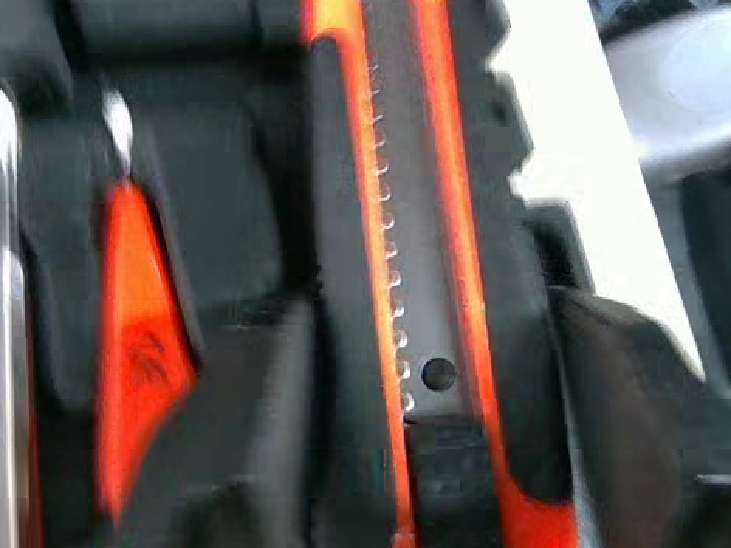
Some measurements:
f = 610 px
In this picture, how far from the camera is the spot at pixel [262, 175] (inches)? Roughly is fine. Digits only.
4
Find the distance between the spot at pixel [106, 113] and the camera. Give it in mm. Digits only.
116
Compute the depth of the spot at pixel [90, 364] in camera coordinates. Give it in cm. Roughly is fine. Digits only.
10
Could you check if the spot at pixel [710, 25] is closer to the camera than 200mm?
no
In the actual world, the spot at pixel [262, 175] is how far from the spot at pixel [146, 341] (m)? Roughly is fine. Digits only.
0.03
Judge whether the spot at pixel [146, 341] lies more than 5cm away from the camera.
yes
